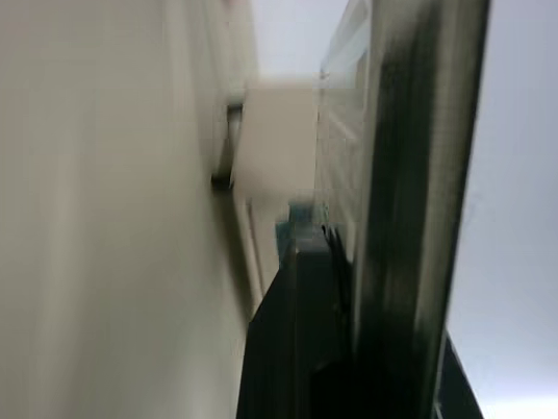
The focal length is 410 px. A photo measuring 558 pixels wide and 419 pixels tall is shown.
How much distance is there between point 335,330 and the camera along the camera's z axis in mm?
60

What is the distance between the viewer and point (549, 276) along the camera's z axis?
759 millimetres

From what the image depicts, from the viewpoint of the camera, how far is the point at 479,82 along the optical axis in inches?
1.86

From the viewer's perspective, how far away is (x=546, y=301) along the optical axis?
779 mm

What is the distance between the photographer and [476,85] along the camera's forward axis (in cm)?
4.7

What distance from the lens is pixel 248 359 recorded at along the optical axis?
6.0cm

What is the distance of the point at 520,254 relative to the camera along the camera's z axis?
745 mm
